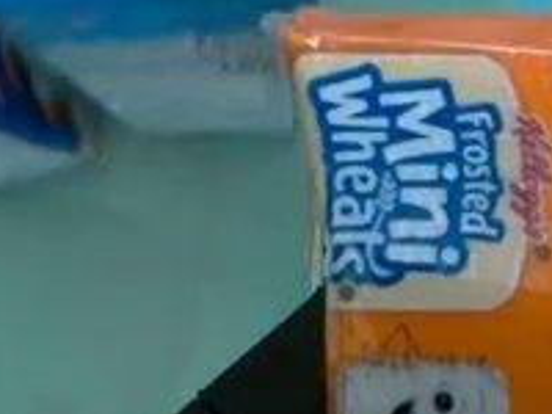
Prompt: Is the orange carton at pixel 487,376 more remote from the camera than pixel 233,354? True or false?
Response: False

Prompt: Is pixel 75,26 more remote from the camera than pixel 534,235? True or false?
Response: True

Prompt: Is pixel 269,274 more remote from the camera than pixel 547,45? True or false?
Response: True

